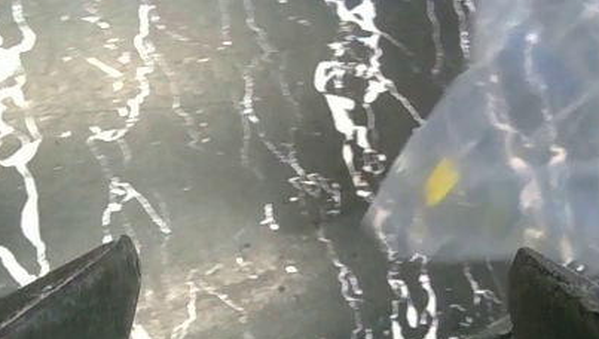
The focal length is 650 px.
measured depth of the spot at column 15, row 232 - 323 mm
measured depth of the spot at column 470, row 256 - 464 mm
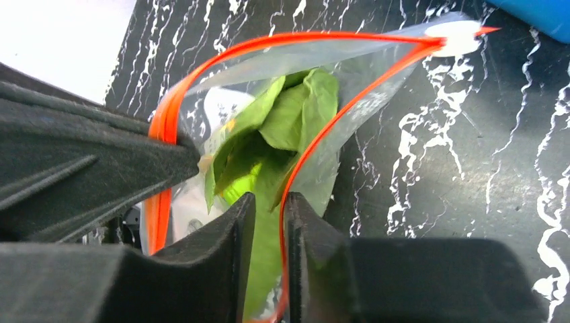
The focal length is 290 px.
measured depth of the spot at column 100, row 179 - 105 mm
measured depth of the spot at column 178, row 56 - 509 mm
